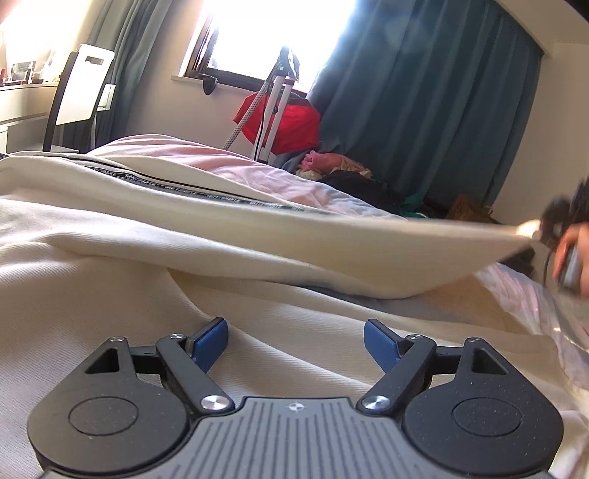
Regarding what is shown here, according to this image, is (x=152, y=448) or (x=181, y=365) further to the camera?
(x=181, y=365)

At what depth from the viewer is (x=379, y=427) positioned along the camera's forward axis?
0.051 metres

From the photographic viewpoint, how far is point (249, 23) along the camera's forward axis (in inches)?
49.18

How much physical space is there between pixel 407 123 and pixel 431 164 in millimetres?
313

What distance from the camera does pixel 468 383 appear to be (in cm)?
6.0

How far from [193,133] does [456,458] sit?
5.629ft

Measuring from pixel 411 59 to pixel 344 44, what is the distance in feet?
1.398

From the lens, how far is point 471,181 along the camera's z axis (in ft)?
5.395

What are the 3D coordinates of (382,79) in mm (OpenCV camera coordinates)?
(485, -1011, 1287)

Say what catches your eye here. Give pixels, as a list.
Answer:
- garment [258, 236]

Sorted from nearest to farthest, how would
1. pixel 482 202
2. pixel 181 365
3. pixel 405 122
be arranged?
pixel 181 365, pixel 405 122, pixel 482 202

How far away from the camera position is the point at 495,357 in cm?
7.3

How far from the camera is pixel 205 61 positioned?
1338 mm

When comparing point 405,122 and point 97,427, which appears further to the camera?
point 405,122

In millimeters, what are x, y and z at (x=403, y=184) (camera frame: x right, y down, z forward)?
(671, -455, 1626)

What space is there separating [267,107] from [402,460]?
1.092 meters

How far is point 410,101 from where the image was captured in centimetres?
136.8

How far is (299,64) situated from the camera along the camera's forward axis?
1052 millimetres
